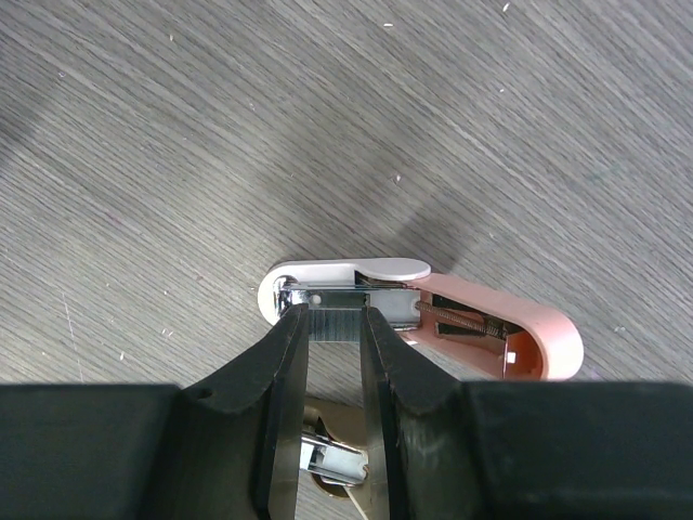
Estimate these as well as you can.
### In this image, which is closer: the point at [296, 320] or the point at [76, 268]?
The point at [296, 320].

### What is the distance between the camera and the point at [275, 101]?
15.7 cm.

### Given the point at [514, 51] and the point at [357, 395], return the one farther from the camera.
The point at [357, 395].

### Estimate the true distance between the point at [435, 55] and the point at [275, 101].
6.1 cm.

### Tell me how far into the scene the point at [435, 55] sits, measured from the camera.
15.4 cm.

### Tell me the distance from the viewpoint to the point at [195, 246].
17.0 cm.

